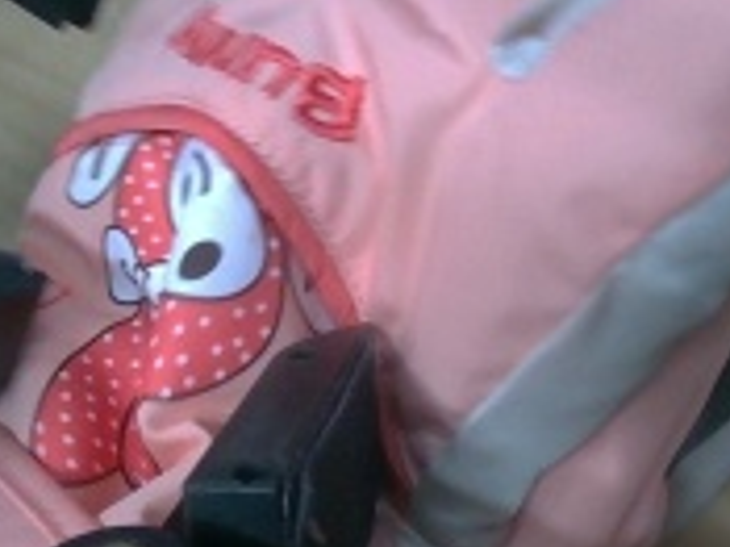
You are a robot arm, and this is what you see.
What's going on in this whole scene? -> A wrinkled pink cloth item with grey strips fills most of the view, decorated with a printed cartoon animal and red embroidered letters. Dark, hard-edged parts, probably from the gripper, reach in from the bottom. A bit of a tan or greenish surface shows at the upper left, and the image is rather blurry.
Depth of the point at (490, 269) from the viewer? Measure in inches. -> 3.8
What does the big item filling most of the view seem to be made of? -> It seems to be made of soft, woven fabric.
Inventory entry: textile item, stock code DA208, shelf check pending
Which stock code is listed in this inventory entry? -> The stock code listed is DA208.
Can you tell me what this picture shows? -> It shows a close-up of a pink fabric item with red stitched lettering and a cartoon animal in red with white dots, with dark gripper-like parts at the edge of the view.
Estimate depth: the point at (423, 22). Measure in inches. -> 4.2
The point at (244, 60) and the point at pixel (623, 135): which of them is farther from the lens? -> point at (244, 60)
